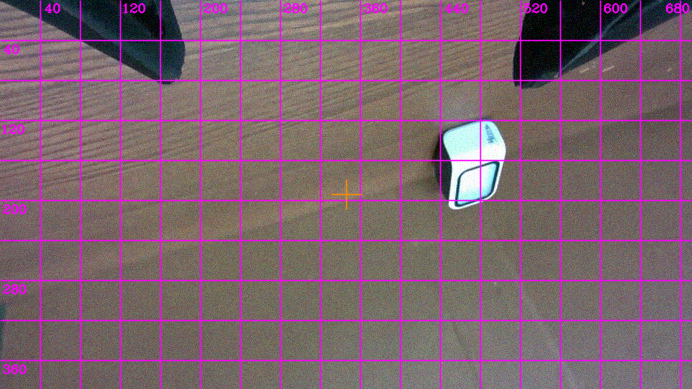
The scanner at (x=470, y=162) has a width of 118 mm.
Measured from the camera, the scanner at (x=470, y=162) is 520 mm away.
